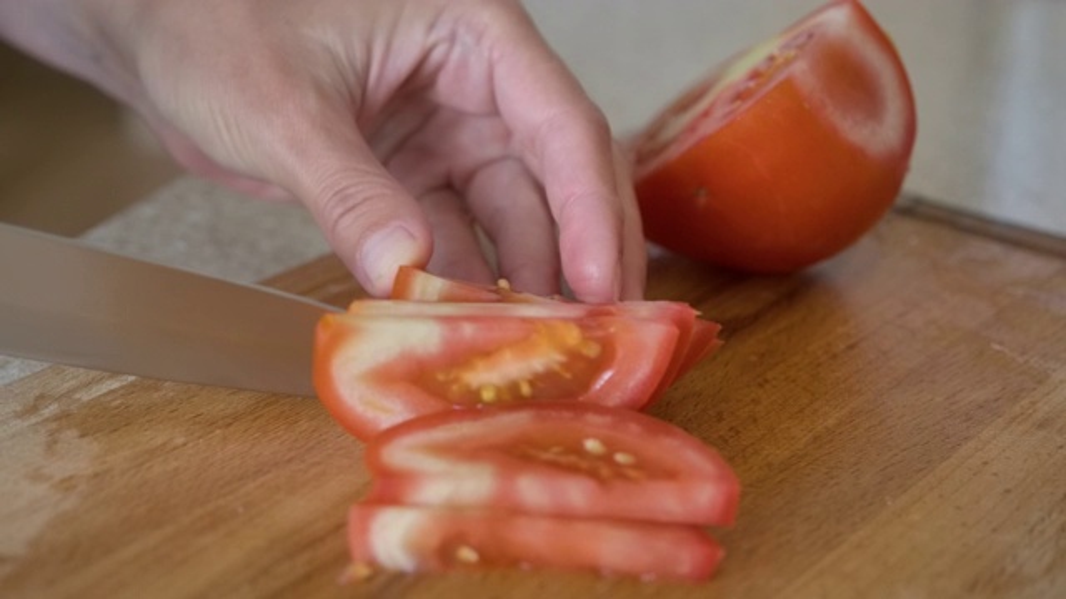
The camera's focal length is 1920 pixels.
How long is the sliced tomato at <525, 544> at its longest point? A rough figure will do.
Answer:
63 millimetres
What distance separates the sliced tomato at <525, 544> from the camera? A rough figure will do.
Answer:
324 millimetres
